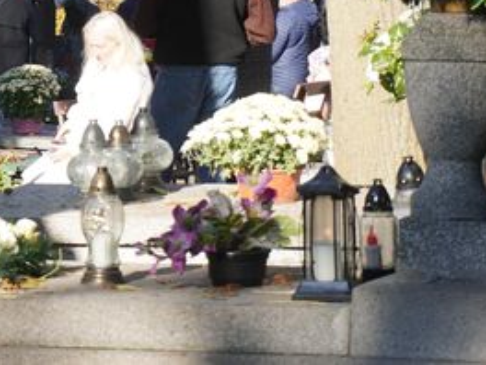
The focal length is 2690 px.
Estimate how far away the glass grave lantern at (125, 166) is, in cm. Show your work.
Edge pixels: (113, 126), (134, 197)
Actual size: about 32.6 cm
Apparent size = sqrt((134 - 113)^2 + (197 - 126)^2) = 74 px
Distance = focal length * actual size / apparent size = 2690 * 32.6 / 74 = 1185.1 cm
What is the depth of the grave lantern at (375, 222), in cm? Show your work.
Edge pixels: (378, 179), (378, 276)
Actual size: about 34.6 cm
Apparent size = 276 - 179 = 97 px
Distance = focal length * actual size / apparent size = 2690 * 34.6 / 97 = 959.5 cm
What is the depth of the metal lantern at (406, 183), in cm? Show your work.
Edge pixels: (416, 159), (395, 210)
Actual size: about 23.0 cm
Apparent size = sqrt((416 - 395)^2 + (210 - 159)^2) = 55 px
Distance = focal length * actual size / apparent size = 2690 * 23.0 / 55 = 1124.9 cm
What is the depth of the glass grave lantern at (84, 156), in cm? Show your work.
Edge pixels: (100, 126), (71, 184)
Actual size: about 27.9 cm
Apparent size = sqrt((100 - 71)^2 + (184 - 126)^2) = 65 px
Distance = focal length * actual size / apparent size = 2690 * 27.9 / 65 = 1154.6 cm
